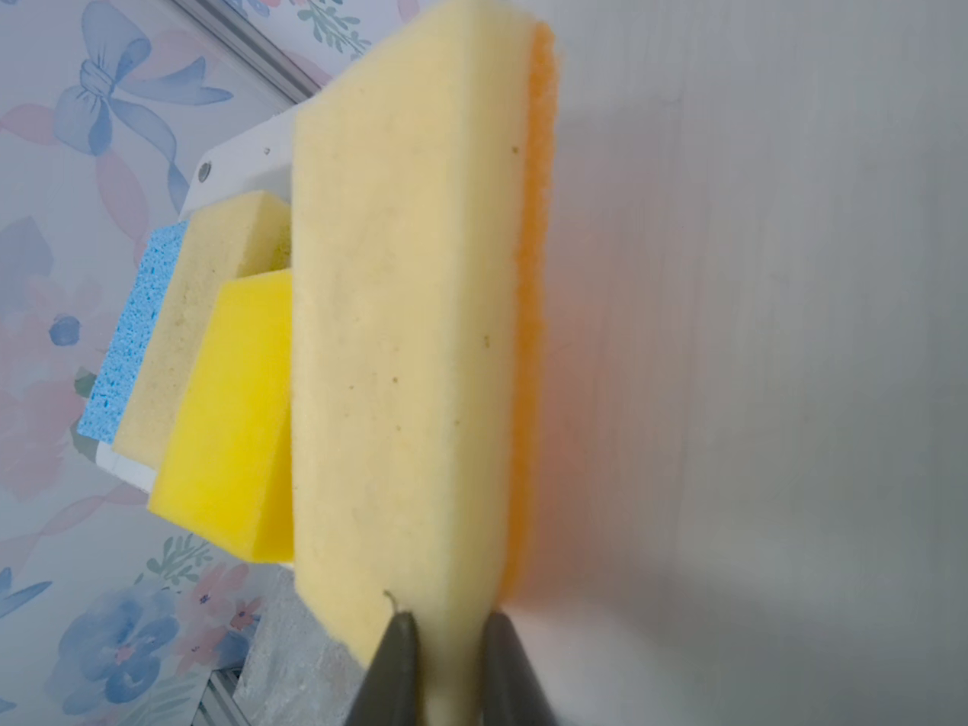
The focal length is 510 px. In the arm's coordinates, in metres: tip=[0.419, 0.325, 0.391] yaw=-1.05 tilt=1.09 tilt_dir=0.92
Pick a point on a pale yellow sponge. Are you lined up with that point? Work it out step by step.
Pale yellow sponge: at (235, 241)
Going straight down, the gripper lands at: (514, 639)
Error right in the image ≈ -0.111 m
Error up in the image ≈ 0.143 m
Image right, in the arm's axes = (cos(yaw), sin(yaw)) = (cos(-1.05), sin(-1.05)) = (0.498, -0.867)
Image up, in the arm's axes = (-sin(yaw), cos(yaw)) = (0.867, 0.498)
Move = error right × image right + error up × image up = -0.111 × (0.498, -0.867) + 0.143 × (0.867, 0.498) = (0.069, 0.167) m
New position = tip + move = (0.419, 0.325) + (0.069, 0.167) = (0.488, 0.492) m
Distance to move = √(0.069² + 0.167²) = 0.181 m
Lined up (within 0.02 m)? 0.181 ≥ 0.02, so no
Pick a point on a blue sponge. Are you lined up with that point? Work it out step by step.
Blue sponge: at (144, 292)
Going straight down, the gripper lands at: (514, 639)
Error right in the image ≈ -0.219 m
Error up in the image ≈ 0.166 m
Image right, in the arm's axes = (cos(yaw), sin(yaw)) = (cos(-1.05), sin(-1.05)) = (0.498, -0.867)
Image up, in the arm's axes = (-sin(yaw), cos(yaw)) = (0.867, 0.498)
Move = error right × image right + error up × image up = -0.219 × (0.498, -0.867) + 0.166 × (0.867, 0.498) = (0.035, 0.273) m
New position = tip + move = (0.419, 0.325) + (0.035, 0.273) = (0.454, 0.598) m
Distance to move = √(0.035² + 0.273²) = 0.275 m
Lined up (within 0.02 m)? 0.275 ≥ 0.02, so no
